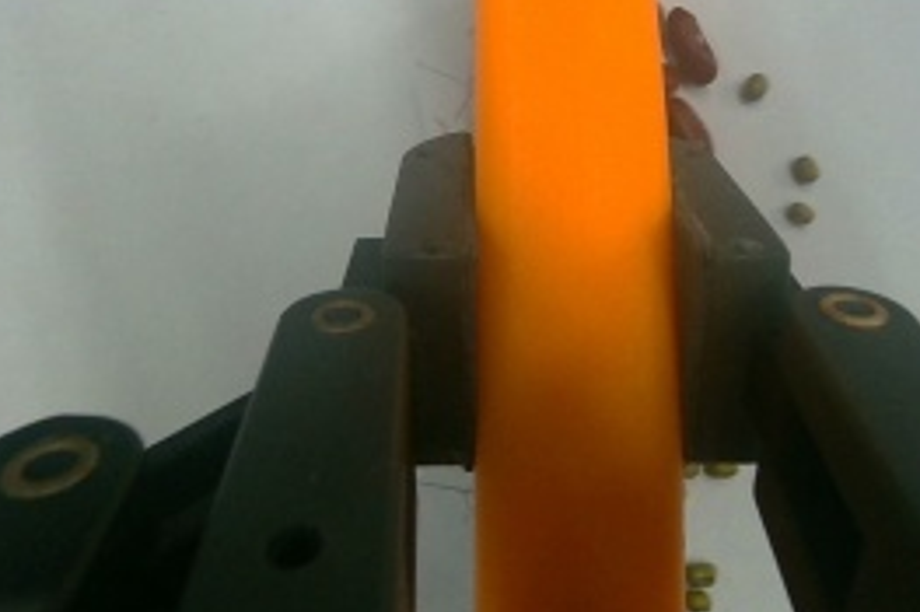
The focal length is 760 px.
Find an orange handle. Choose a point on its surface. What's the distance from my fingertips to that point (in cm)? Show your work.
Where the fingertips would meet: at (555, 250), depth ~ 11.2 cm
Orange handle: at (575, 340), depth ~ 7.6 cm
Forward = object depth - fingertip depth = 7.6 - 11.2 = -3.6 cm
Right of the fingertips ~ -0.1 cm
Down from the fingertips ~ 0.7 cm
Straight-line distance = sqrt(forward**2 + right**2 + down**2) = sqrt((-3.6)**2 + (-0.1)**2 + 0.7**2) = 3.7 cm
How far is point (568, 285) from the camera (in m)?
0.077
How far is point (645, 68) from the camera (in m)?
0.083
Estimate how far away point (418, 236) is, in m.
0.078
